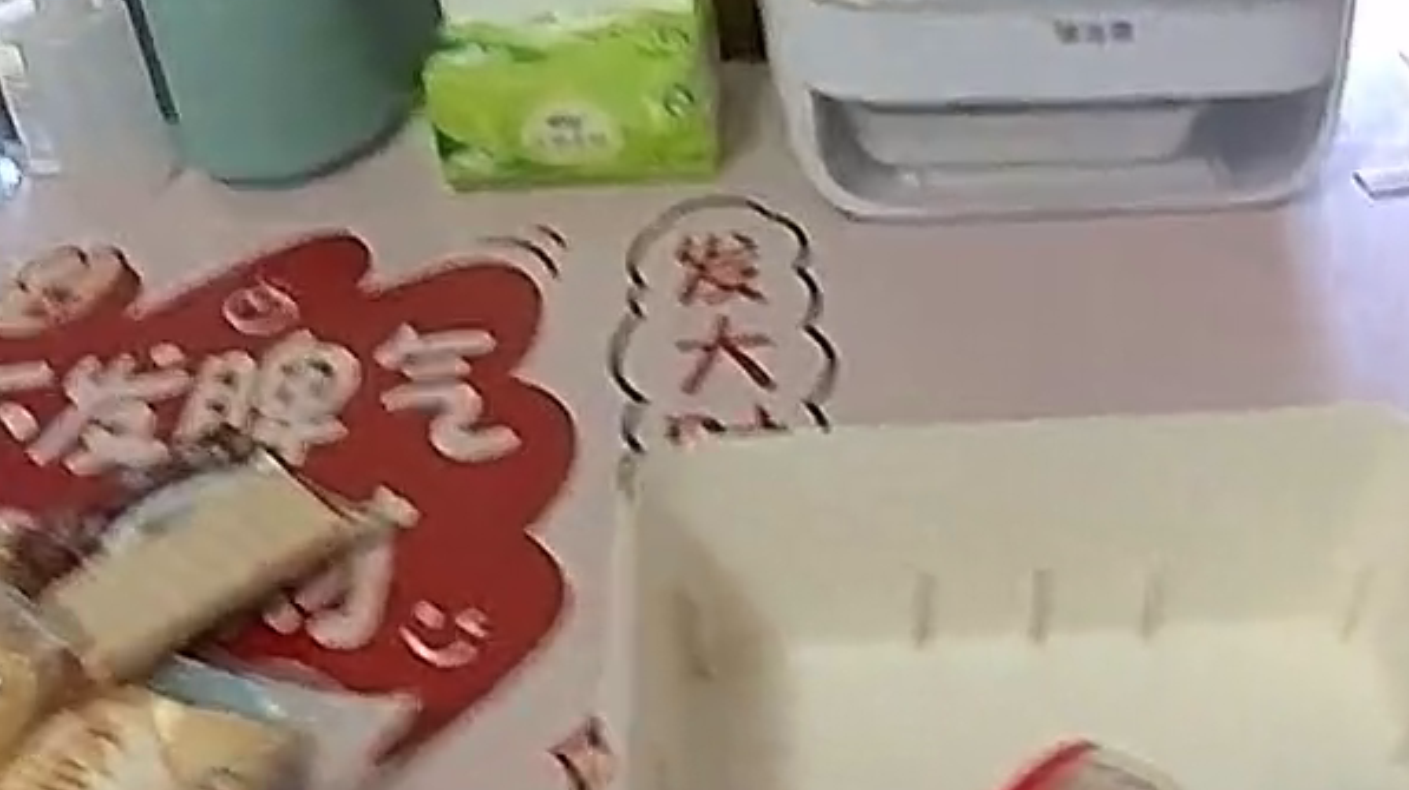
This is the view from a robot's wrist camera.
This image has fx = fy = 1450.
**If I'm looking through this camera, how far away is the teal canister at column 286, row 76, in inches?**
26.7 inches.

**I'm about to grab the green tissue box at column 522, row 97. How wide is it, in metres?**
0.079 metres.

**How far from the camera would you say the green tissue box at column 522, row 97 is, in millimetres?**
645 millimetres.

